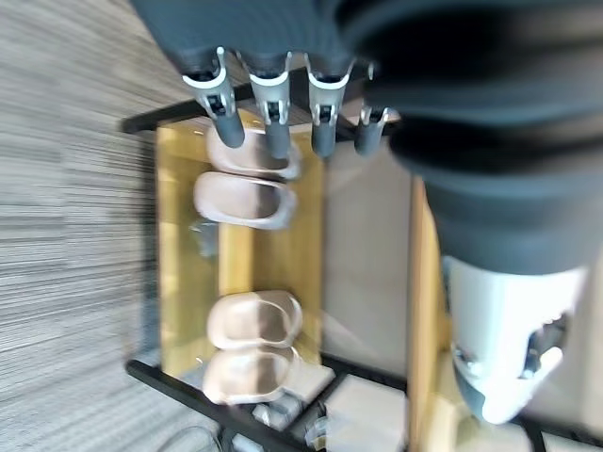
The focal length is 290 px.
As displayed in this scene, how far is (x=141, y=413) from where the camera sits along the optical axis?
71.8 centimetres

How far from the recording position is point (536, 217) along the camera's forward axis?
68 mm

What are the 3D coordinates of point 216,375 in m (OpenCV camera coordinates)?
(-0.156, 0.224, 0.500)

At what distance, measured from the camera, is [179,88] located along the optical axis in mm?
743

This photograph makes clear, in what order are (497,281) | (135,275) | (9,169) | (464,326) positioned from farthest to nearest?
(135,275)
(9,169)
(464,326)
(497,281)

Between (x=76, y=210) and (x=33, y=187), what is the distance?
0.244 ft

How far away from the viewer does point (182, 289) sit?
2.166 feet

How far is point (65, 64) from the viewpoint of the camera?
1.783ft

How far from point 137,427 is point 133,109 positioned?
29.25 inches

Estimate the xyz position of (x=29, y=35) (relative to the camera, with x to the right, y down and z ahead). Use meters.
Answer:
(-0.481, -0.361, 0.493)

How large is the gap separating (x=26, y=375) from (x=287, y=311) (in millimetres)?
487

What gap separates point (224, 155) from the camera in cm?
48.6

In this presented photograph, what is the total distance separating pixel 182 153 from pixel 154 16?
63.0 cm

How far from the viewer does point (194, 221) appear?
0.67 metres

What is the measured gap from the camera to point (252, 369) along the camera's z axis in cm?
57.1

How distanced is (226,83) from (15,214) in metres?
0.61

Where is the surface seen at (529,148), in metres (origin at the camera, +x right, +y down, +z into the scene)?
(0.044, -0.019, 0.059)

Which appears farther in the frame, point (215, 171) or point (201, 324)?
point (201, 324)

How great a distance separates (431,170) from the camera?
7.0 centimetres

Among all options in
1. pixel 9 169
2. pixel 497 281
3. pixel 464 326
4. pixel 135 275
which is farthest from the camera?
pixel 135 275

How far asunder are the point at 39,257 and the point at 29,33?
1.283 ft

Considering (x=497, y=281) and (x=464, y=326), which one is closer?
(x=497, y=281)

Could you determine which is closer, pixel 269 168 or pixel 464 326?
pixel 464 326
